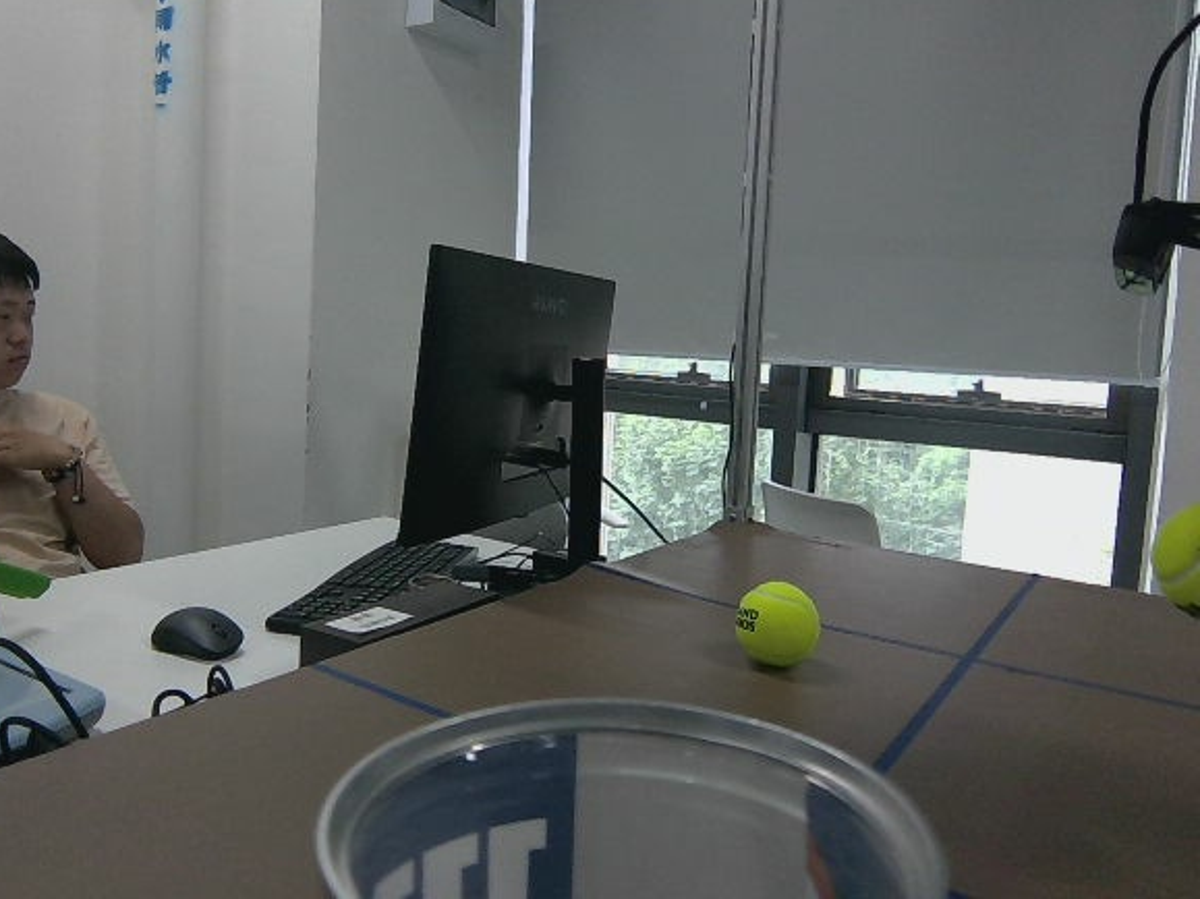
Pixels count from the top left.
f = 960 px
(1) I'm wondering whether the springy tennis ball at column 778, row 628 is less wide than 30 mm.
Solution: No
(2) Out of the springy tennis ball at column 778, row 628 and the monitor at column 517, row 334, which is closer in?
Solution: springy tennis ball
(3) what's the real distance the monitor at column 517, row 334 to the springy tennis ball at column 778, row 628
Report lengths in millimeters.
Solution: 507
